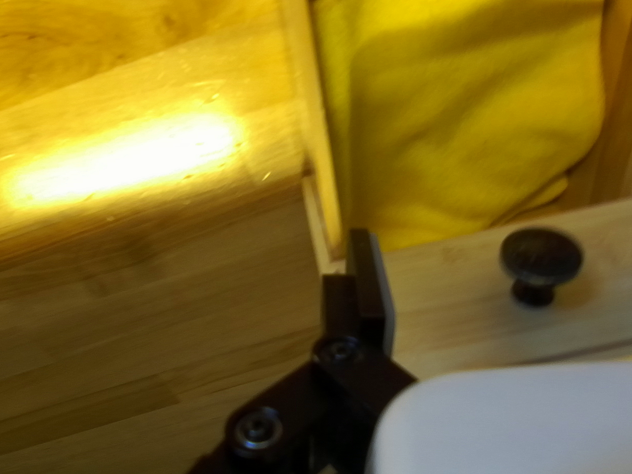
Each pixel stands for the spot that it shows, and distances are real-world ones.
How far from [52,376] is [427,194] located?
0.31 m

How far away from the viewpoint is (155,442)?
48.0 cm

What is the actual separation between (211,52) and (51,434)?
360mm

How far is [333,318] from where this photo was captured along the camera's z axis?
11.7cm

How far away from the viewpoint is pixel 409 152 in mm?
288

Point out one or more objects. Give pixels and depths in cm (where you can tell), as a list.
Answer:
- black knob [540, 262]
- yellow towel [459, 89]: 26.9 cm

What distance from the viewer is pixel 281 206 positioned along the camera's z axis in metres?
0.33

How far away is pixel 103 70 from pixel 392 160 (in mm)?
154

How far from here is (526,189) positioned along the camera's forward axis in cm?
29.9

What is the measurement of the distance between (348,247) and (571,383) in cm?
6.5

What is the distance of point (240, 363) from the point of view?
425 mm

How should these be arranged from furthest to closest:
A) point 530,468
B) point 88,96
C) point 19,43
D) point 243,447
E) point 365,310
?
point 88,96
point 19,43
point 365,310
point 243,447
point 530,468

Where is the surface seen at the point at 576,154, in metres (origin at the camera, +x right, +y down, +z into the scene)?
(0.137, -0.043, 0.289)

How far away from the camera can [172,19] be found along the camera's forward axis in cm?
25.5

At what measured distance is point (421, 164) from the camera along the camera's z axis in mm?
293

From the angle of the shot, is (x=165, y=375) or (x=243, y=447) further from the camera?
(x=165, y=375)

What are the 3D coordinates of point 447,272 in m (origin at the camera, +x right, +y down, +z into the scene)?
(0.056, 0.015, 0.231)

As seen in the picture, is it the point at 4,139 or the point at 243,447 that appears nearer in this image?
the point at 243,447
